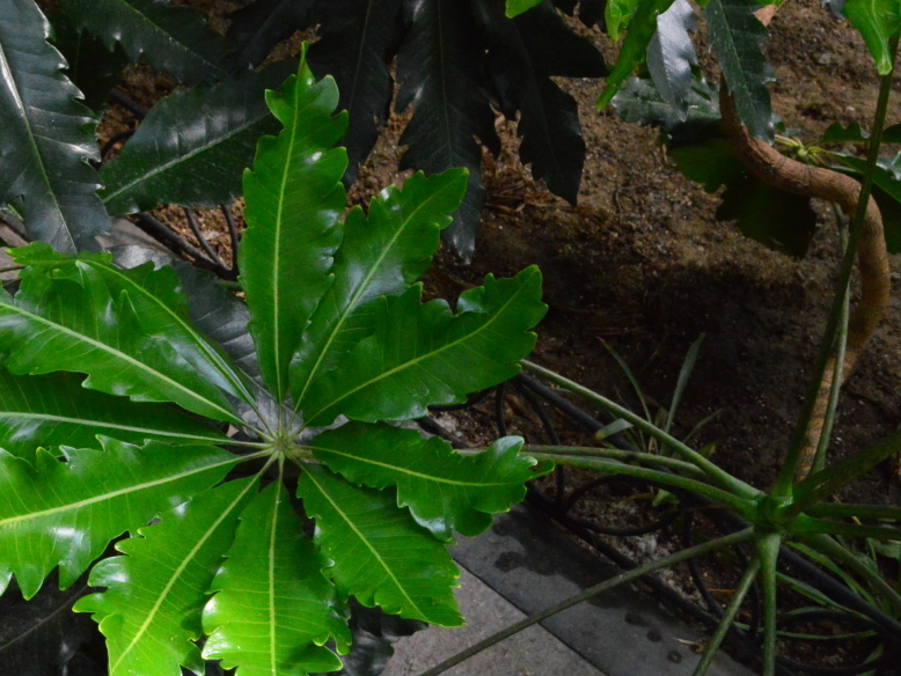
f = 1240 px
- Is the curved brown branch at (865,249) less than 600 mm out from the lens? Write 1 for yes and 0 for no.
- 0
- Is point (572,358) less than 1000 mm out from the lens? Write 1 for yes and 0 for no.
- 0
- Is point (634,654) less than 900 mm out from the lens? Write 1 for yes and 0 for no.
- 0
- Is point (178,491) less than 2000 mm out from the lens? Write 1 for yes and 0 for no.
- 1
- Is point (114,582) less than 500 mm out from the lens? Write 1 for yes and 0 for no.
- 0
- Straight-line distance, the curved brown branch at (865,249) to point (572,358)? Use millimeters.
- ~411 mm
